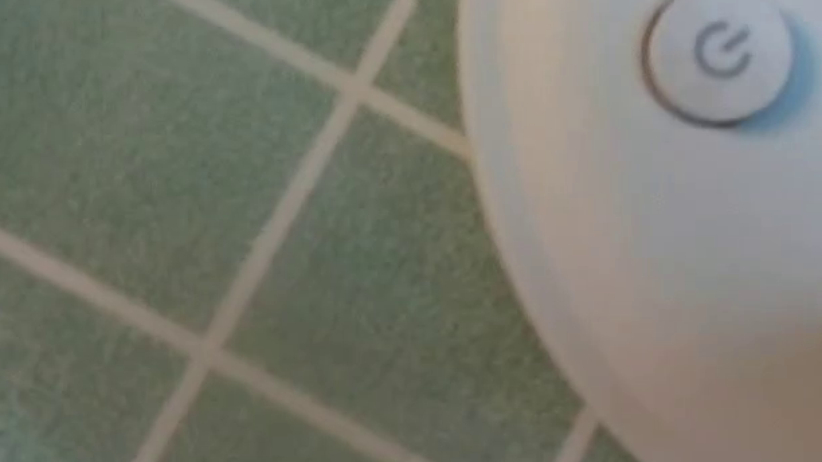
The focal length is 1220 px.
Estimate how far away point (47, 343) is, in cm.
15.0
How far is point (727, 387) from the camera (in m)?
0.12
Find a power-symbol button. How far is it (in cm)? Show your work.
Pixel: (723, 51)
Edge pixels: (667, 106), (771, 2)
Size in pixels = sqrt((771 - 667)^2 + (106 - 2)^2) = 147 px
Actual size ≈ 1.4 cm
Distance = focal length * actual size / size in pixels = 1220 * 1.4 / 147 = 11.6 cm
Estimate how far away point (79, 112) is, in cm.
15.1
